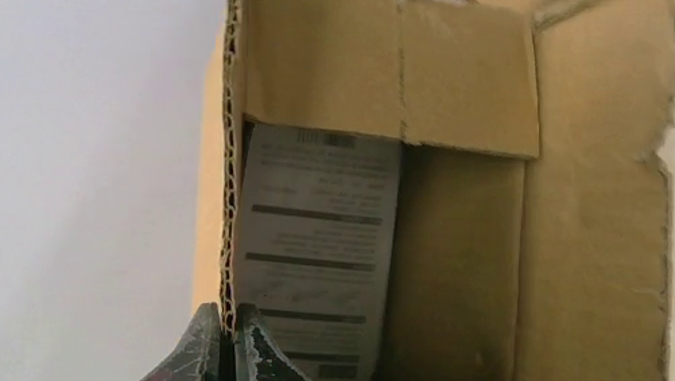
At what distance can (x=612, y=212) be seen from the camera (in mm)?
176

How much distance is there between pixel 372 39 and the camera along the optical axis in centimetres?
18.4

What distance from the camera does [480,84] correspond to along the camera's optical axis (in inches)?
7.58

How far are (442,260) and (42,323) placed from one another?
0.584 meters

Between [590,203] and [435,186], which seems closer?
[590,203]

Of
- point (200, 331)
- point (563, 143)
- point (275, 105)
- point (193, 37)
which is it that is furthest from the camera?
point (193, 37)

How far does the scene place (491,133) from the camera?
0.190 metres

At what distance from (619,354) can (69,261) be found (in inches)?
24.10

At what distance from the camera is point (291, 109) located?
0.170 metres

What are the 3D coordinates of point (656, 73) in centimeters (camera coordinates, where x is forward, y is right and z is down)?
(16.7, 8.2, -3.0)

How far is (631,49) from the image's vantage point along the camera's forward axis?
17.4 cm

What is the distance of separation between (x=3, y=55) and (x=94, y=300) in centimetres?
29.7

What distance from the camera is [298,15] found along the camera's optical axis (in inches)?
6.95

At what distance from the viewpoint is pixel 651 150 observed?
169mm

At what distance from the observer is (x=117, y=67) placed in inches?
25.49

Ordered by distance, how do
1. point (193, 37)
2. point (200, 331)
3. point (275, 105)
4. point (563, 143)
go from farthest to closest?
point (193, 37) > point (563, 143) > point (275, 105) > point (200, 331)

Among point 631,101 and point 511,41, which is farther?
point 511,41

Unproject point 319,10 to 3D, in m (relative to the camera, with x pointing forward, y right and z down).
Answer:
(0.179, -0.006, -0.054)

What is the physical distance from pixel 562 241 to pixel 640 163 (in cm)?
3.0

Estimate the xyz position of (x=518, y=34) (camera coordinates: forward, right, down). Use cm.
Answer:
(20.0, 5.6, -4.9)

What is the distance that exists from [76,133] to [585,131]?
0.575 m

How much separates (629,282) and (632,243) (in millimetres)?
11
